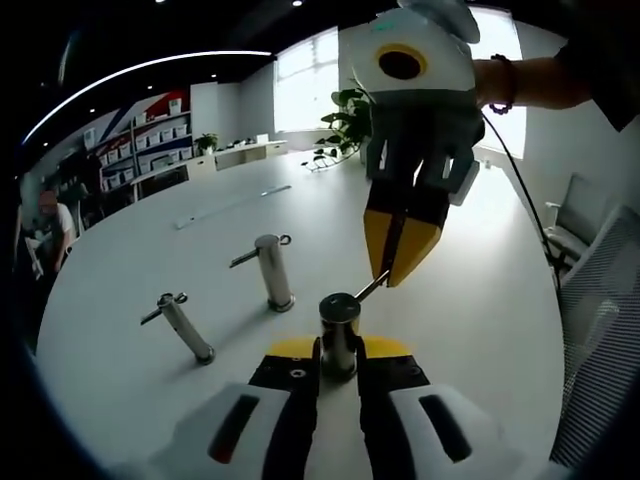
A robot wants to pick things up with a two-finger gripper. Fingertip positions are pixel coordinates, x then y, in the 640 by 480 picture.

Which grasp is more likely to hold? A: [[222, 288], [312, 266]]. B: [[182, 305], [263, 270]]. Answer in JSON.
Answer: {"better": "A", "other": "finger_hits_object"}

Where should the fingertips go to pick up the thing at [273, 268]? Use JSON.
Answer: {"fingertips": [[216, 293], [313, 257]]}

